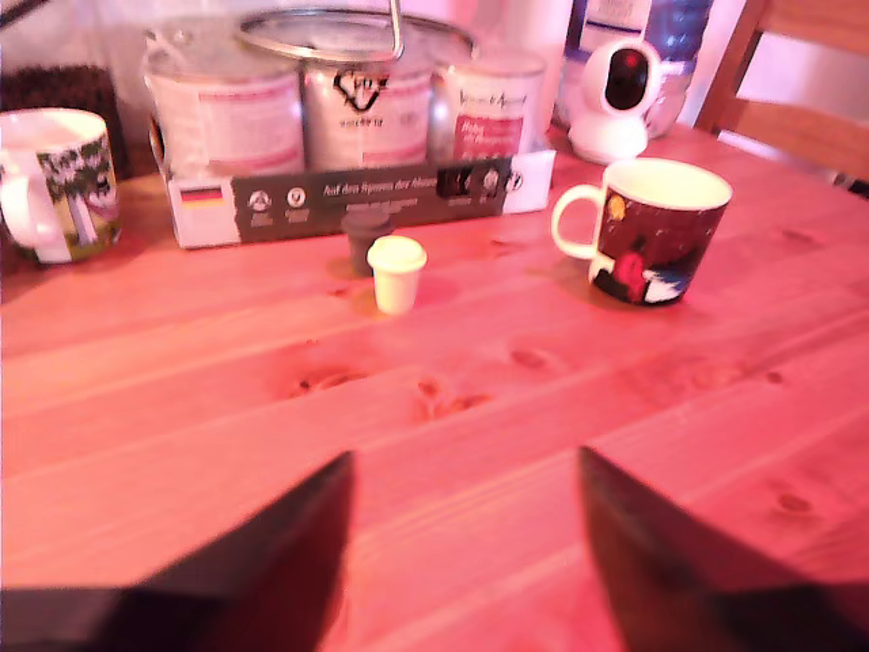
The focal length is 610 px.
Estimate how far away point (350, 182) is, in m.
0.460
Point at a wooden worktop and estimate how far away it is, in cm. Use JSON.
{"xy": [450, 448], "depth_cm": 30.7}
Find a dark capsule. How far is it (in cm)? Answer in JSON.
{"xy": [364, 234], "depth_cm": 40.8}
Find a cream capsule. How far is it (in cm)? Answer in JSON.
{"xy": [395, 275], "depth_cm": 37.6}
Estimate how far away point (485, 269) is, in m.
0.456
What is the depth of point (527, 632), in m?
0.233
